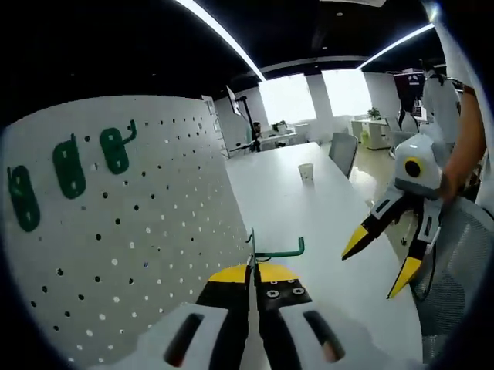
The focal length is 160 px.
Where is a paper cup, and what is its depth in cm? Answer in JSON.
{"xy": [306, 173], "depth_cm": 68.3}
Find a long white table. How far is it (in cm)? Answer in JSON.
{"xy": [309, 231], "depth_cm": 41.9}
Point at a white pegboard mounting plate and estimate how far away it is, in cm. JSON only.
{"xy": [131, 231], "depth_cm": 12.0}
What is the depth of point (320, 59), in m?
3.417
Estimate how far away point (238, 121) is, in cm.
477.7
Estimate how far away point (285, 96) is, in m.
4.702
